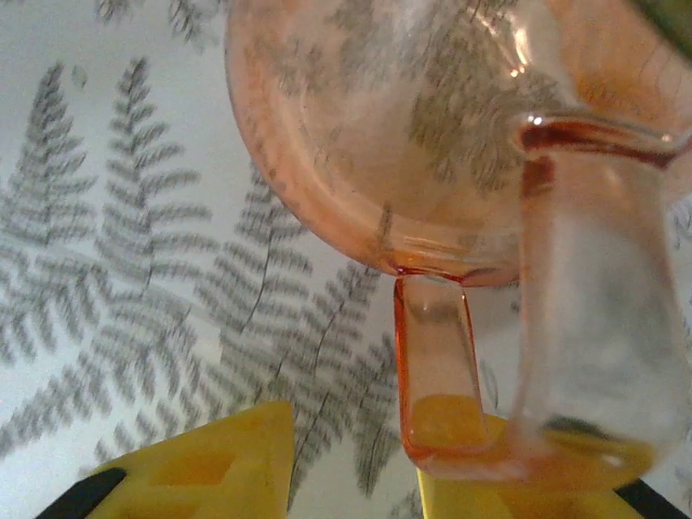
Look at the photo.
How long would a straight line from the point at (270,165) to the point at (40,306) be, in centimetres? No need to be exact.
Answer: 6cm
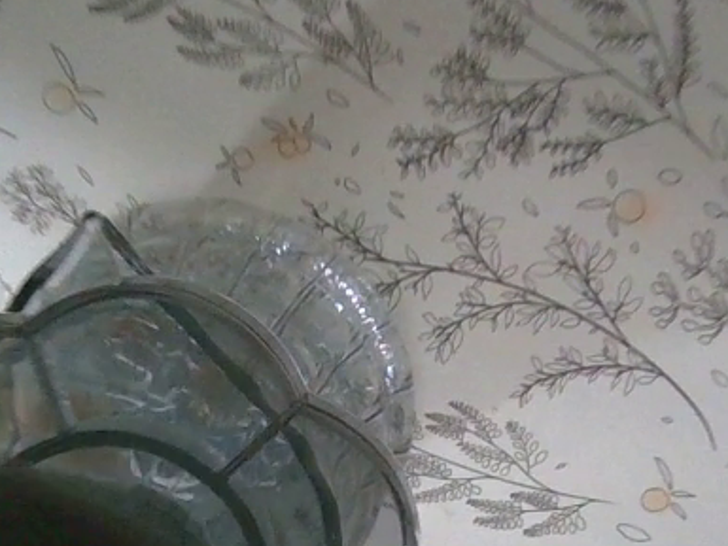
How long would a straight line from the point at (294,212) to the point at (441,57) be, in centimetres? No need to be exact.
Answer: 6cm
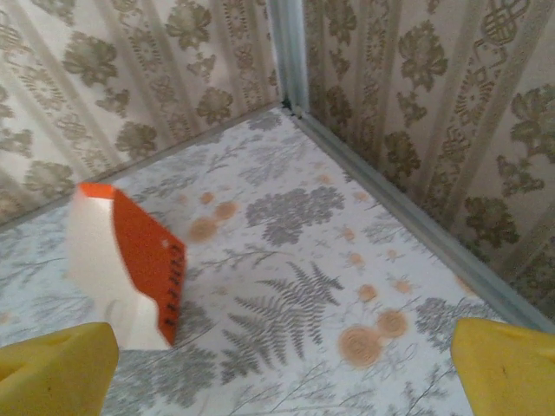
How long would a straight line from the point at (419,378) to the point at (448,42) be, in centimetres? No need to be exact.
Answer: 31cm
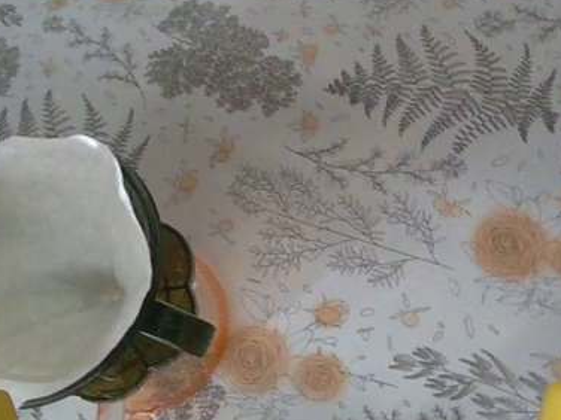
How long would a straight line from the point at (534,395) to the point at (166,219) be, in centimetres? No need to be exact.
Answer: 25cm
